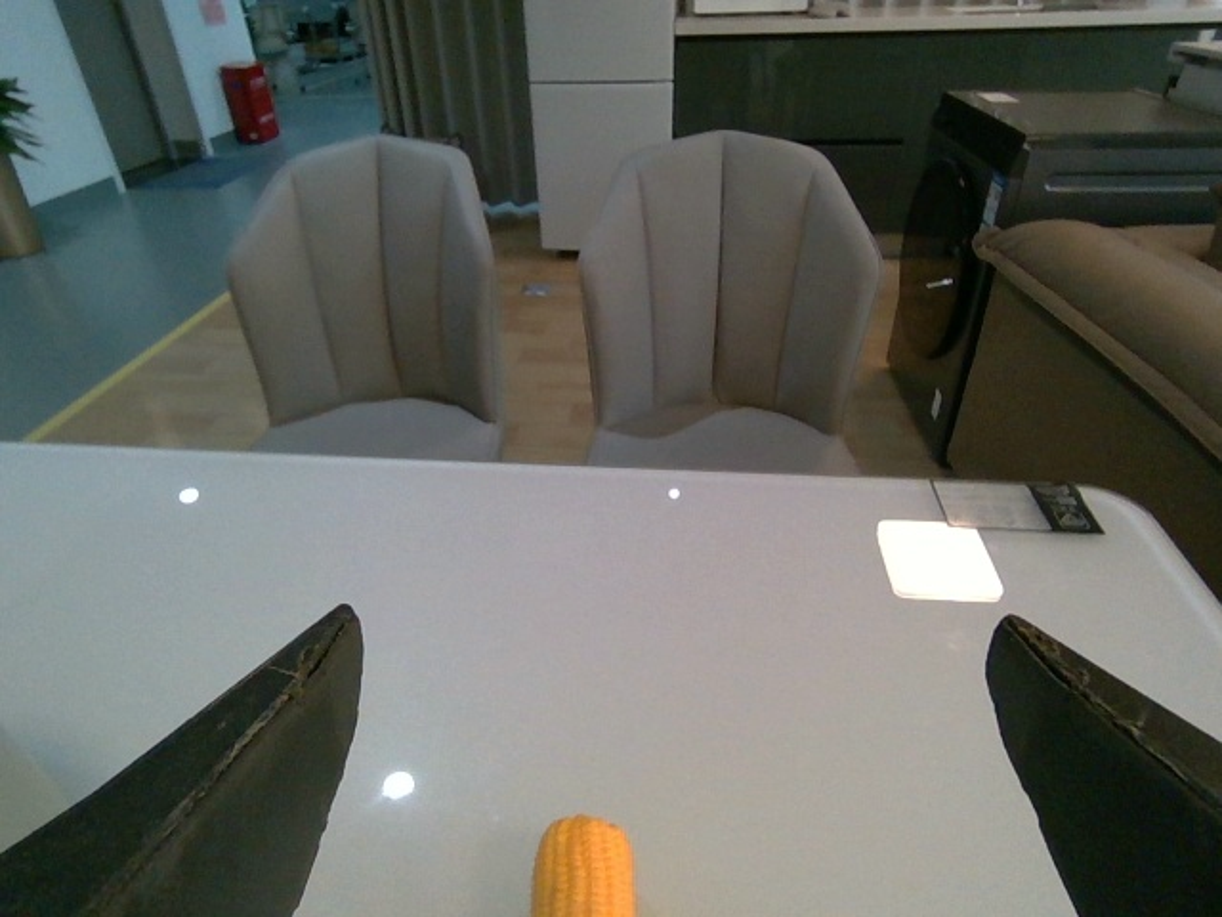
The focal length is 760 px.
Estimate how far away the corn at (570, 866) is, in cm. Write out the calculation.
Physical size ≈ 5.0 cm
Edges: (533, 866), (634, 866)
Apparent size = 634 - 533 = 101 px
Distance from the camera = focal length · physical size / apparent size = 760 · 5.0 / 101 = 37.6 cm
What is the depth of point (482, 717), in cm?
51.5
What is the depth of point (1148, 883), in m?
0.074
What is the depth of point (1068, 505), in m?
0.705
